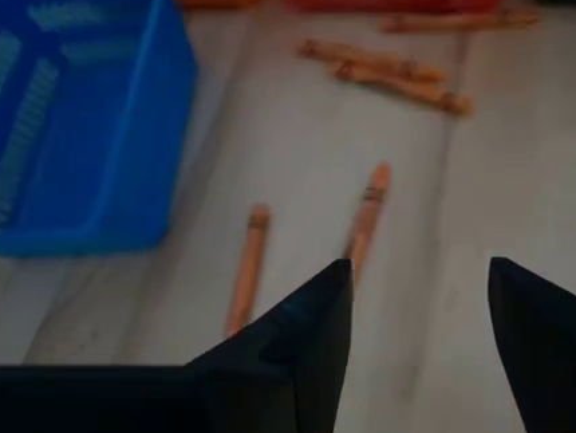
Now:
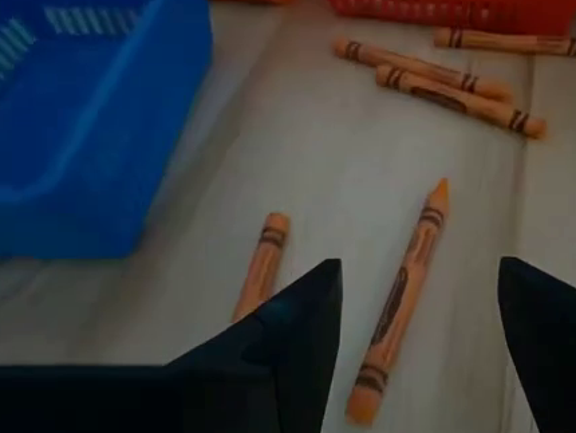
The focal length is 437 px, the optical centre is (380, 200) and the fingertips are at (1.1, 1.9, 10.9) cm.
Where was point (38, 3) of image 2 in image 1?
[54, 44]
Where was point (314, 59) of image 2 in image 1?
[280, 60]
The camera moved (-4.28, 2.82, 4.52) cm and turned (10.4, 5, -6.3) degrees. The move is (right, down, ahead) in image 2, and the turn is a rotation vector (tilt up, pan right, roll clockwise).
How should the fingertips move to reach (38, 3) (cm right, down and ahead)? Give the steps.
Match in image 1: (54, 44)
Lens distortion: small
Corrected for the turn = (54, 44) rotated by (-10.4, -5, 6.3) degrees = (27, 85)
Parallax in y = 85 - 3 = 82 px
Pixels from centre = 85 - 200 = -115 px
Depth = (focal length × move down - pixels from centre × move ahead) / parallax = (437 × 2.82 - (-115) × 4.52) / 82 = (1232.34 - (-519.8)) / 82 = 1752.14 / 82 = 21.4 cm
Right of the camera ≈ -17.0 cm
Down from the camera ≈ -9.8 cm
Offset = (right, down, depth) - fingertips = (-17.0, -9.8, 21.4) - (1.1, 1.9, 10.9) = (-18.1, -11.7, 10.5) cm
If I closed now, would that point be between the fingertips? no
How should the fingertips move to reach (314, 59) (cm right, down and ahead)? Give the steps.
Match in image 1: (280, 60)
Lens distortion: small
Corrected for the turn = (280, 60) rotated by (-10.4, -5, 6.3) degrees = (256, 130)
Parallax in y = 130 - 59 = 71 px
Pixels from centre = 130 - 200 = -70 px
Depth = (focal length × move down - pixels from centre × move ahead) / parallax = (437 × 2.82 - (-70) × 4.52) / 71 = (1232.34 - (-316.4)) / 71 = 1548.74 / 71 = 21.8 cm
Right of the camera = (x - centre x) × depth / focal length = (314 - 380) × 21.8 / 437 = -3.3 cm
Down from the camera = (y - centre y) × depth / focal length = (59 - 200) × 21.8 / 437 = -7.0 cm
Offset = (right, down, depth) - fingertips = (-3.3, -7.0, 21.8) - (1.1, 1.9, 10.9) = (-4.4, -8.9, 10.9) cm
If I closed now, would that point be between the fingertips? no
